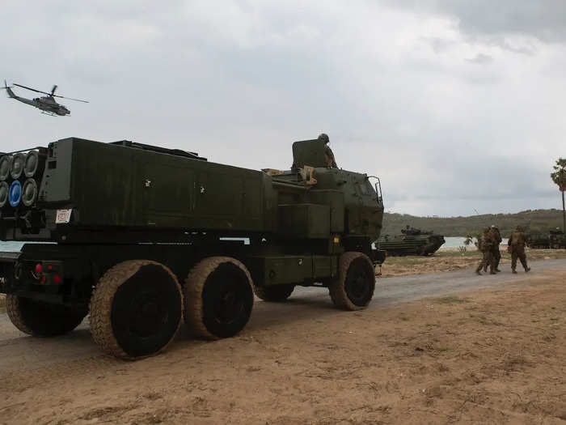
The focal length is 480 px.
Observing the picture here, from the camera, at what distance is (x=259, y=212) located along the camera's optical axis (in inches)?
305

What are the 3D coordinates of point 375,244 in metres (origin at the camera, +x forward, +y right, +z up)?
(34.16, 6.58, -2.30)

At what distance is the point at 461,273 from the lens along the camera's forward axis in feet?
59.6

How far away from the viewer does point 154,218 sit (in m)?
6.07

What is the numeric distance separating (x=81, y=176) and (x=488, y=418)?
4636mm

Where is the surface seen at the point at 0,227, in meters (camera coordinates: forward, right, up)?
(6.47, -3.81, -0.20)

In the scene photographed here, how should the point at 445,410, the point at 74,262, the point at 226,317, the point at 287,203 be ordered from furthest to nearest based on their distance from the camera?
1. the point at 287,203
2. the point at 226,317
3. the point at 74,262
4. the point at 445,410

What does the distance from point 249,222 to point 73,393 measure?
370 centimetres

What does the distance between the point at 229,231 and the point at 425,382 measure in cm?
372

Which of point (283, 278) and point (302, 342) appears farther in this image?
point (283, 278)

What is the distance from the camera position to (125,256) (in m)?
6.00

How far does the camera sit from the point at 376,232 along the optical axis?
10.6 metres

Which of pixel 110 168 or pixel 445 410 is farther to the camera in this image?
pixel 110 168

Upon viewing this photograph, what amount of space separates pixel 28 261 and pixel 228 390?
3.14 m

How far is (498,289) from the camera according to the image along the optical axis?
12117 millimetres

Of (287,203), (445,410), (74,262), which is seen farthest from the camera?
(287,203)

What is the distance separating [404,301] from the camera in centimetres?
1042

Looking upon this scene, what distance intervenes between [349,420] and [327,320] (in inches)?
178

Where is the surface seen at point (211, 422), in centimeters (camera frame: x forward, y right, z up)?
(368, -55, -161)

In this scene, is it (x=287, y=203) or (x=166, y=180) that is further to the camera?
(x=287, y=203)

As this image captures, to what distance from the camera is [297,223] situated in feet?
27.7

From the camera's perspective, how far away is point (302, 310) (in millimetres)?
9469

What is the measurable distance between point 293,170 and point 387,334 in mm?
4170
